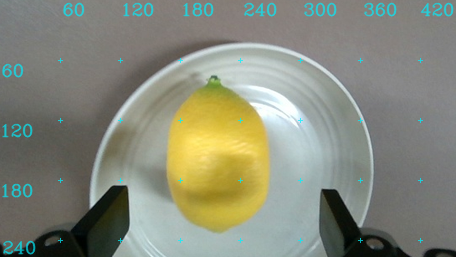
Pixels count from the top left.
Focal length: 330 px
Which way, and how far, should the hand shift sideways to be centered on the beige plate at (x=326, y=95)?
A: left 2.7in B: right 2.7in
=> B
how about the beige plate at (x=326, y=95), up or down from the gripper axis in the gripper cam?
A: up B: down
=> A
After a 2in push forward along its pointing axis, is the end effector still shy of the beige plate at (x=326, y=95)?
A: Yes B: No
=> A
